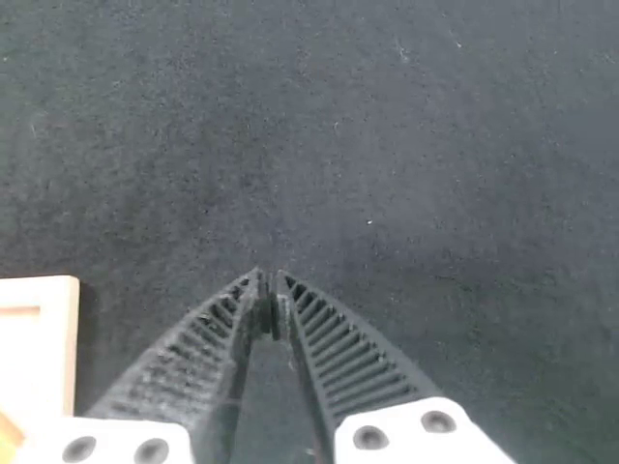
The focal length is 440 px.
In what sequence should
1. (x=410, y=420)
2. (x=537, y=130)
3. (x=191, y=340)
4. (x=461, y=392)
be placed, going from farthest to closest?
(x=537, y=130)
(x=461, y=392)
(x=191, y=340)
(x=410, y=420)

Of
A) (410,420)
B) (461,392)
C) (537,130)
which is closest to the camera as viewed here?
(410,420)

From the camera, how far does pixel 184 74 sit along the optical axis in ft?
0.645

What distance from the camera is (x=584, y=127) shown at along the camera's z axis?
0.646 feet

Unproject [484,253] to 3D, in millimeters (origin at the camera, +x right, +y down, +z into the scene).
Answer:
(73, 12, 179)

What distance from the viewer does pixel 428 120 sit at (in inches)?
7.68

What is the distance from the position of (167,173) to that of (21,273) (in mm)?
67

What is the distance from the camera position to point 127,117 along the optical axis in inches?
7.48

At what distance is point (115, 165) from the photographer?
0.602ft

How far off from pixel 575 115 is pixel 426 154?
72 mm

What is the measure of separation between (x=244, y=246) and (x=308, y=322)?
71mm

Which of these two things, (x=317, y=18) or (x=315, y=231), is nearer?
(x=315, y=231)

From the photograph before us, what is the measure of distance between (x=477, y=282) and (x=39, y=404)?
168 millimetres

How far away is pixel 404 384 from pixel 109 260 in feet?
0.424

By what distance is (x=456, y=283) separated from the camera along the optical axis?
6.89 inches

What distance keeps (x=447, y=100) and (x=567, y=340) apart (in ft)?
0.365

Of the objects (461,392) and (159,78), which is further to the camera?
(159,78)

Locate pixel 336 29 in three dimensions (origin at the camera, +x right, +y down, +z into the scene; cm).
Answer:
(1.5, -9.2, 20.7)

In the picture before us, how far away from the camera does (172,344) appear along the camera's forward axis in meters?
0.098

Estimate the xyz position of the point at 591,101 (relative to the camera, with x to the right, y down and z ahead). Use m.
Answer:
(0.131, -0.056, 0.200)

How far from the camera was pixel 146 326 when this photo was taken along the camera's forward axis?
0.166 metres

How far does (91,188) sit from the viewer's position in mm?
181

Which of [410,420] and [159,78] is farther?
[159,78]
